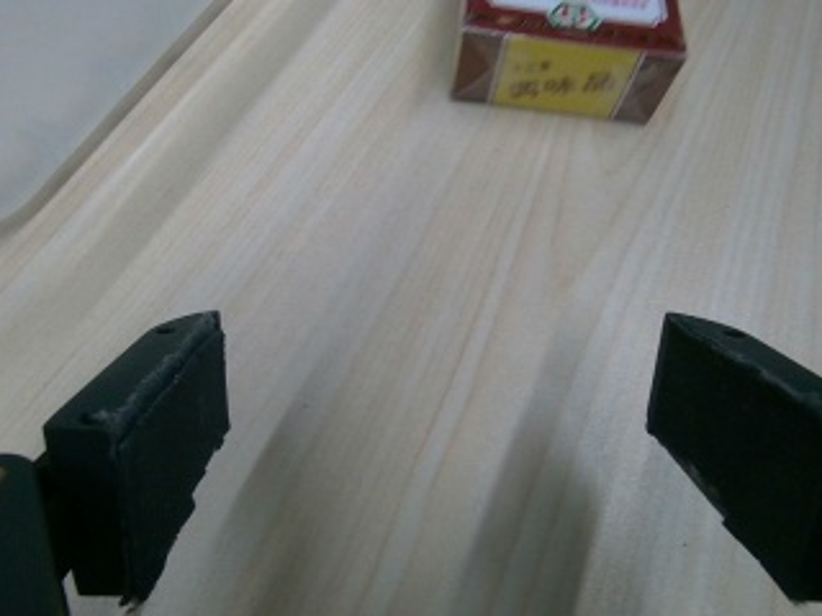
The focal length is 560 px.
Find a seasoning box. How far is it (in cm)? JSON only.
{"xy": [584, 57], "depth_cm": 14.8}
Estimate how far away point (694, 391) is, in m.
0.085
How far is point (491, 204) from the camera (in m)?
0.150
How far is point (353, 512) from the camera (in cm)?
11.3
